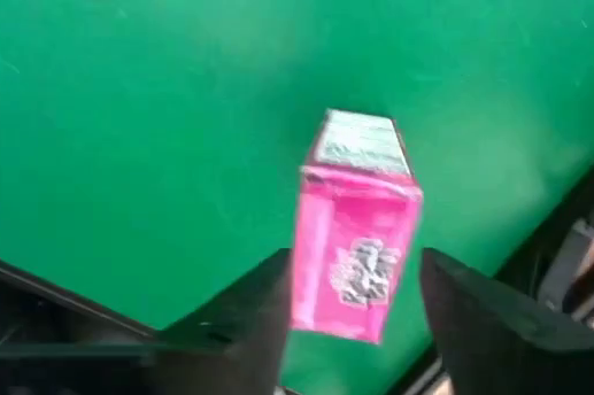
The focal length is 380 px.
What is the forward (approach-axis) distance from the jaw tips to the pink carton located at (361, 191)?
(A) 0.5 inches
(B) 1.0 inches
(B) 1.0 inches

